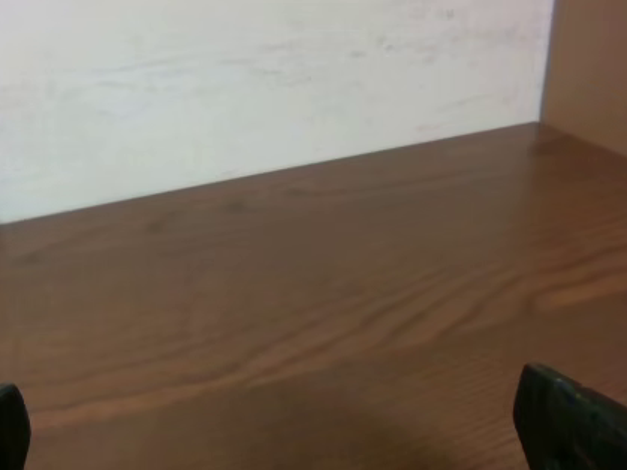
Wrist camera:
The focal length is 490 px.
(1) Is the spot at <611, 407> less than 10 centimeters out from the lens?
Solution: yes
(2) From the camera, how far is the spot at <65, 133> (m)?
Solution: That's 0.531 meters.
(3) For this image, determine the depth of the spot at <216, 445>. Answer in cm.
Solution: Depth: 28.3 centimeters.
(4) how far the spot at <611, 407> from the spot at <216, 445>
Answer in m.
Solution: That's roughly 0.250 meters.
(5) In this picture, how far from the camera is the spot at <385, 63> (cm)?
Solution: Maybe 61.7 centimeters.
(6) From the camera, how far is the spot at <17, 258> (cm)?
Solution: Maybe 48.2 centimeters.
